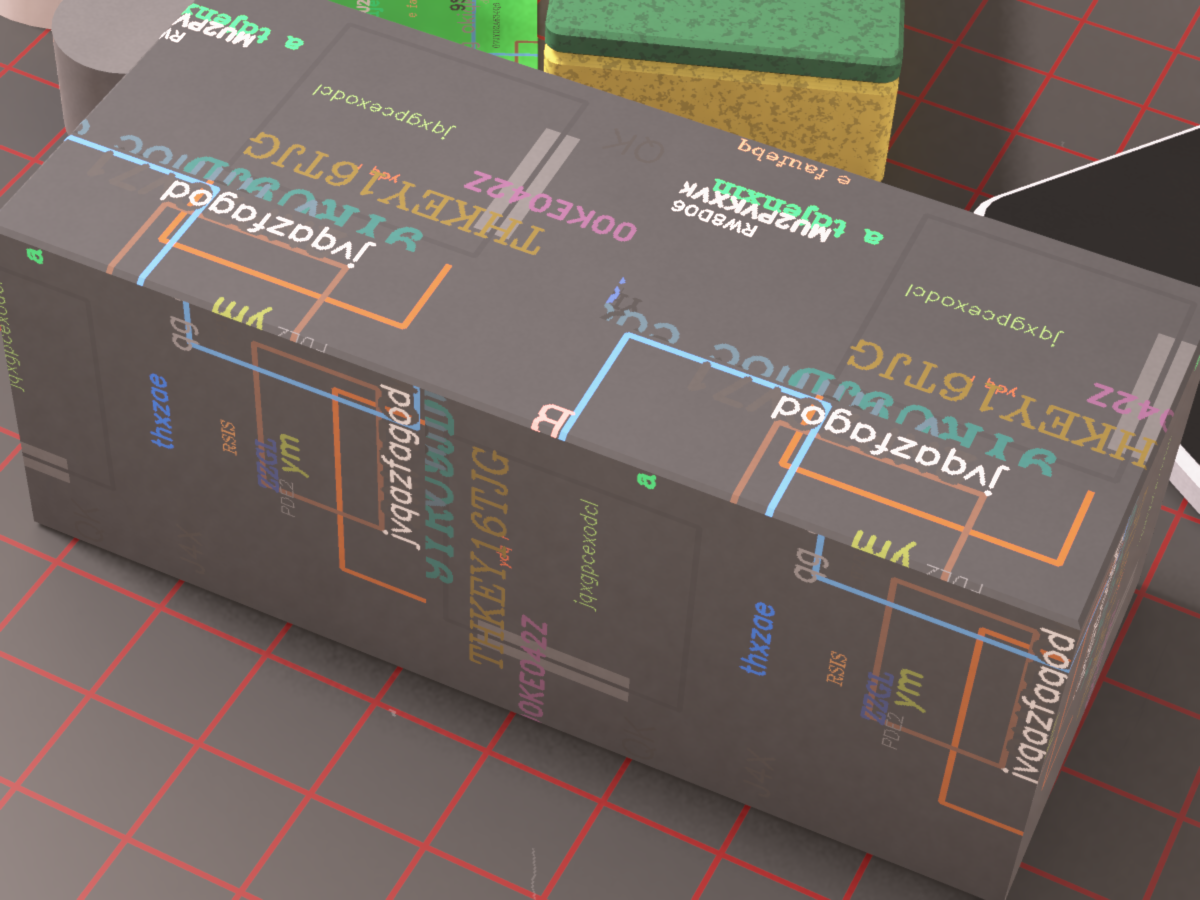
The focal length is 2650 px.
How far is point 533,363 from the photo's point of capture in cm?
38.3

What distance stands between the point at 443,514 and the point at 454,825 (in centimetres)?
5.0

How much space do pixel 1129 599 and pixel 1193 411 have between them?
4.3cm

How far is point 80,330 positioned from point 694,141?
0.100 metres

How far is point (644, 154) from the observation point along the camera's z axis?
41.4 cm

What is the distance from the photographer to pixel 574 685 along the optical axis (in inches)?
16.24

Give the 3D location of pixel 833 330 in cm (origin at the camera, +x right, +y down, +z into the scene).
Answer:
(3.4, -1.8, 39.0)

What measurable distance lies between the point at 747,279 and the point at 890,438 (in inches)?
1.46

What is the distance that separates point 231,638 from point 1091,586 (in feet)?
0.484

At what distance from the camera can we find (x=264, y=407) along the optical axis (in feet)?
1.306

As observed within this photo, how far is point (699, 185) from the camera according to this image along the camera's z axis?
16.15 inches

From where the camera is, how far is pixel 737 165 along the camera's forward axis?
414 mm

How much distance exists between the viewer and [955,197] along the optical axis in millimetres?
514

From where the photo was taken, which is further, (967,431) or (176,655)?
(176,655)

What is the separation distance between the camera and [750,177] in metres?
0.412

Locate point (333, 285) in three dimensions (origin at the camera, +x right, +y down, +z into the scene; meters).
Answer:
(-0.039, -0.024, 0.392)

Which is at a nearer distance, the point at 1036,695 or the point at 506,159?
the point at 1036,695

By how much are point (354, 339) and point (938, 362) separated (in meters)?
0.085

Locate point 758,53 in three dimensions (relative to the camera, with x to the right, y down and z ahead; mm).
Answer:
(29, -73, 491)

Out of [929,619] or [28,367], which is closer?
[929,619]

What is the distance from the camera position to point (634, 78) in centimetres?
49.9
